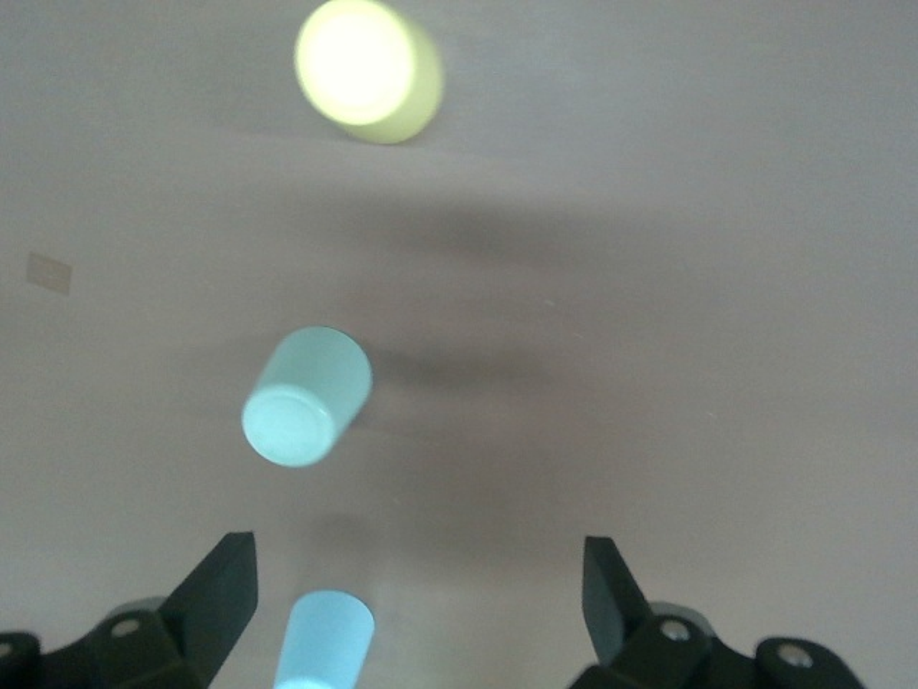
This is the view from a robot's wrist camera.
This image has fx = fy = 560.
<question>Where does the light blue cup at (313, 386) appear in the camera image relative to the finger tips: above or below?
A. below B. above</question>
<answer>B</answer>
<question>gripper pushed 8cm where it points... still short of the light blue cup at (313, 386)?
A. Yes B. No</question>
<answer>A</answer>
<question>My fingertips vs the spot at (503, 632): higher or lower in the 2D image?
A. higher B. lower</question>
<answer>A</answer>
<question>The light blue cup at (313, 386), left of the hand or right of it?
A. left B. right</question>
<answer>A</answer>
